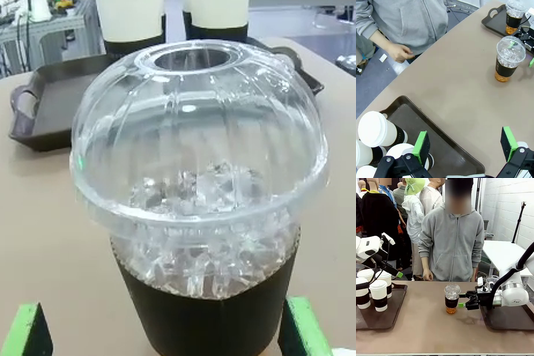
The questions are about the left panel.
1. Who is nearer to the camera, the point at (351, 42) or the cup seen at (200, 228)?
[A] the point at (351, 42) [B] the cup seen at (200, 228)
[B] the cup seen at (200, 228)
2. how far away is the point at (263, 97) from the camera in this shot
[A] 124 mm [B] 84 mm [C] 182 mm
[A] 124 mm
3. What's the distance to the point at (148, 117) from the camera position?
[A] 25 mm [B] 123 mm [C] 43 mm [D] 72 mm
[B] 123 mm
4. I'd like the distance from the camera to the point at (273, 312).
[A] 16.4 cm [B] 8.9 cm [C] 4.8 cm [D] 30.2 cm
[A] 16.4 cm
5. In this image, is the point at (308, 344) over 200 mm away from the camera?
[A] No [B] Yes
[A] No
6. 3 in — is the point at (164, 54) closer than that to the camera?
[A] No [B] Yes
[A] No
